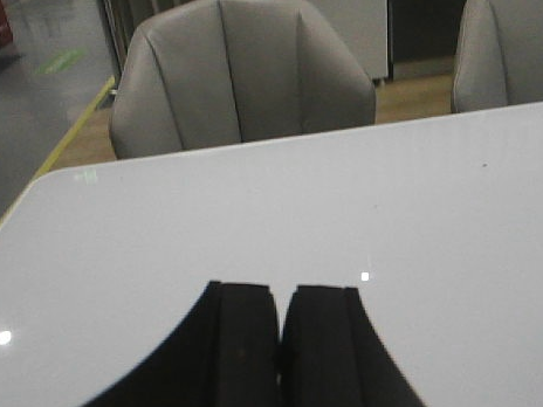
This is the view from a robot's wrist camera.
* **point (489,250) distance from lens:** 56.9 centimeters
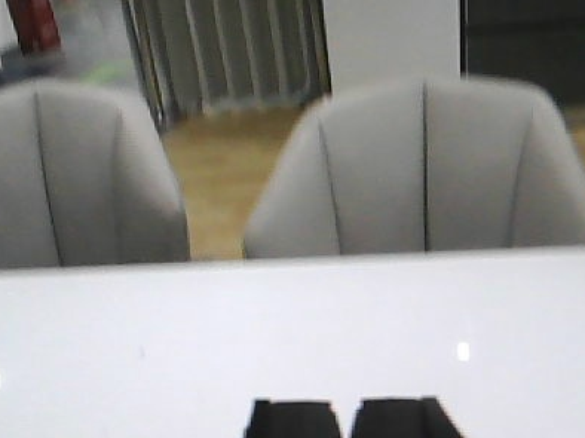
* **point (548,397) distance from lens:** 61.6 centimeters
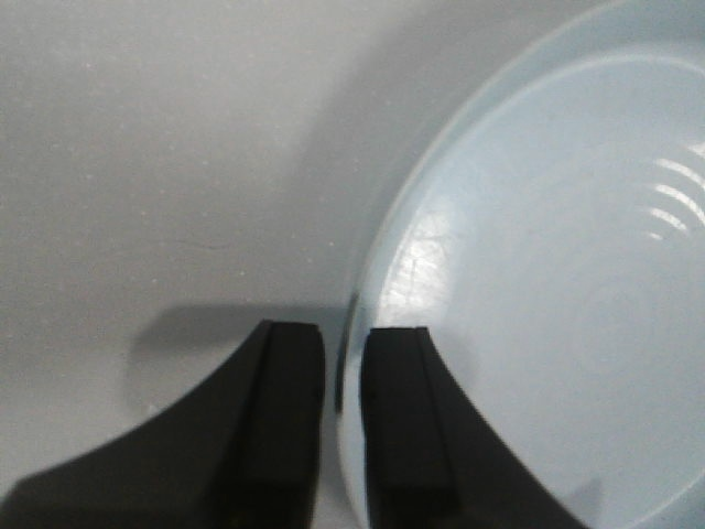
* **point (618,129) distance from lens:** 14.5 centimeters
